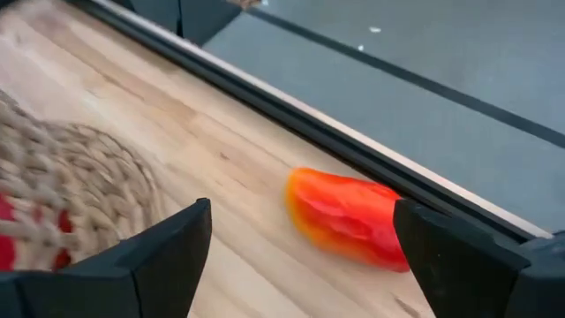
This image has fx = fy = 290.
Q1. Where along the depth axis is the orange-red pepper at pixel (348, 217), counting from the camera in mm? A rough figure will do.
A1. Roughly 220 mm.

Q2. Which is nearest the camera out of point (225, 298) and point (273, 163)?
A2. Point (225, 298), it seems.

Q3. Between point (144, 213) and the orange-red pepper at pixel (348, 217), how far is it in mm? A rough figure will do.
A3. About 190 mm apart.

